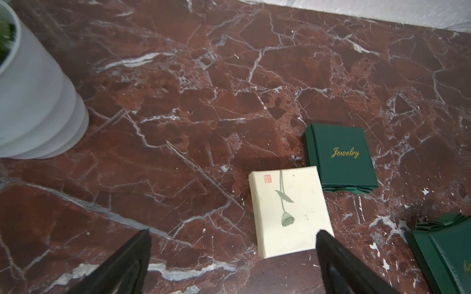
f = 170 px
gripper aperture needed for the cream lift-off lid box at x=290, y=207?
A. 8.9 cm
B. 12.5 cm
A
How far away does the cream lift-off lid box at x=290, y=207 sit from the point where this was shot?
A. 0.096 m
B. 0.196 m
B
